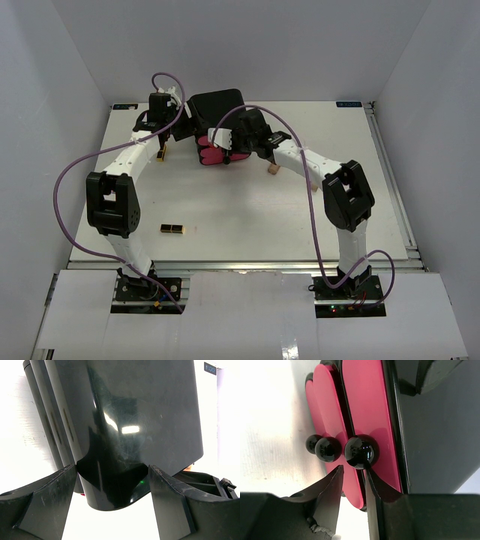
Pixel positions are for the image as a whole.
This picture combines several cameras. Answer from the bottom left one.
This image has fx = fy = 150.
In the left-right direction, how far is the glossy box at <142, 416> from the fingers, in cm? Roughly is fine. 3cm right
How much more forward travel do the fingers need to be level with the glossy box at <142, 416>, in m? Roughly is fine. about 0.04m
